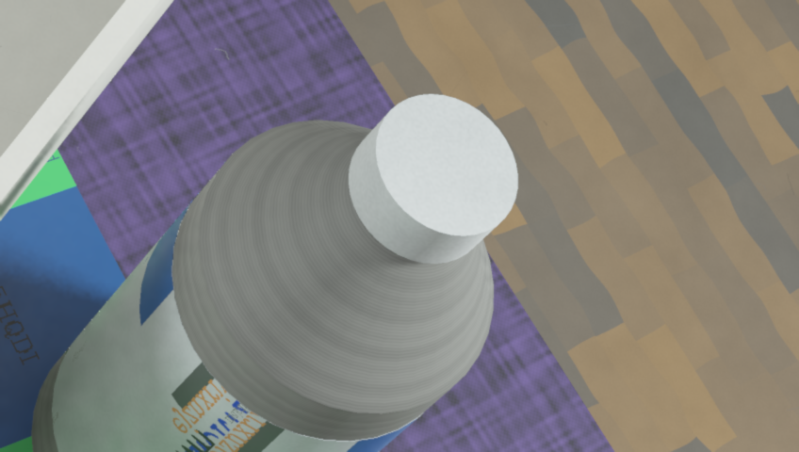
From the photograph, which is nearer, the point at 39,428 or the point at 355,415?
the point at 355,415

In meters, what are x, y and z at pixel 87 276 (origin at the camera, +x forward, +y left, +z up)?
(0.700, 0.074, -0.012)

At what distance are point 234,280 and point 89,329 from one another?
81mm

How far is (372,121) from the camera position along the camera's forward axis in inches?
29.72

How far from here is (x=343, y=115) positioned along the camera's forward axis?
75.2 cm

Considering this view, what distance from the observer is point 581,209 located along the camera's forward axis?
156.3 centimetres

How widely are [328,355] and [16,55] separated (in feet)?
0.56

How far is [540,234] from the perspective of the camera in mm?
1545

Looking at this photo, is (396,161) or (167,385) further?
(167,385)

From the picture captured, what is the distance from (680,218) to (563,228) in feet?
0.24

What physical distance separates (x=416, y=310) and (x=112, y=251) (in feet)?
0.48

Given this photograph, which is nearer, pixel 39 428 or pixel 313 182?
pixel 313 182

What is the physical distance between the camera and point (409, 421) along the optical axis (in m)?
0.61

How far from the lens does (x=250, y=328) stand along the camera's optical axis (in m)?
0.58

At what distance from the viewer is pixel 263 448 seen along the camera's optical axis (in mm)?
607

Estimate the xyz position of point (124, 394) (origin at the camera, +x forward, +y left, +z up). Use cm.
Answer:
(62.6, 5.8, -3.6)

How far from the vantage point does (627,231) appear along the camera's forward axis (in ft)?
5.15
